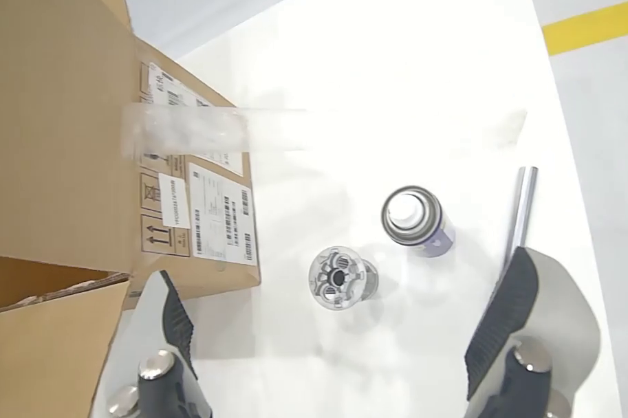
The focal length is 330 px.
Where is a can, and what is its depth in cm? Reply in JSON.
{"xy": [414, 220], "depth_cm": 22.8}
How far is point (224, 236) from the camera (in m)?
0.36
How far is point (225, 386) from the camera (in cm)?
40.8
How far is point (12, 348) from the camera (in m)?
0.30
